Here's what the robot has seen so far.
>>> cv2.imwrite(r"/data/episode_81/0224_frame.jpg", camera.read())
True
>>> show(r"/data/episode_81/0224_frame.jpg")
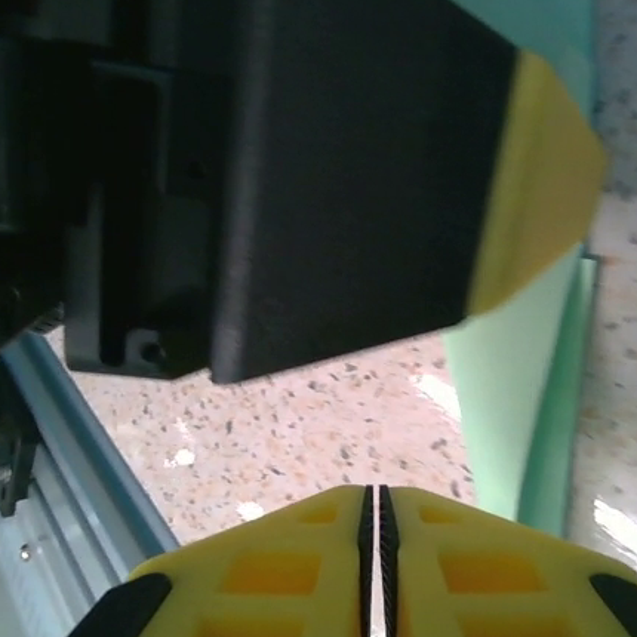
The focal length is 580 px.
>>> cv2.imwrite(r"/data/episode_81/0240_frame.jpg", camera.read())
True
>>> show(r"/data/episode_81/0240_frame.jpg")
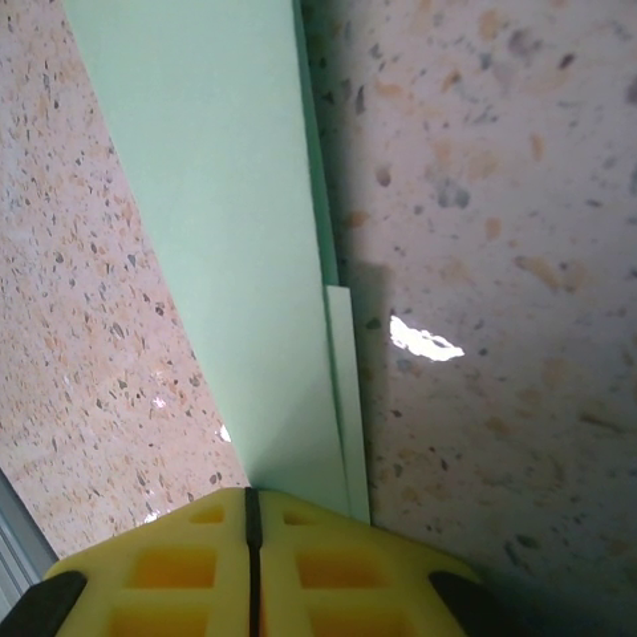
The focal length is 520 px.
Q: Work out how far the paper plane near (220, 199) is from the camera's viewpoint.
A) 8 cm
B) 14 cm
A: A
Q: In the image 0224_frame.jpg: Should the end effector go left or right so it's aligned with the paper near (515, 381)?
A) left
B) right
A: B
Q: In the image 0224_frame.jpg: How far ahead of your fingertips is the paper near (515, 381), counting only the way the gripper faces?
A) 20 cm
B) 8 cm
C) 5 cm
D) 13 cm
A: C
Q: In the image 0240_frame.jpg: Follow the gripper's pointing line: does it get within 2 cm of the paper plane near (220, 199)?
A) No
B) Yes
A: A
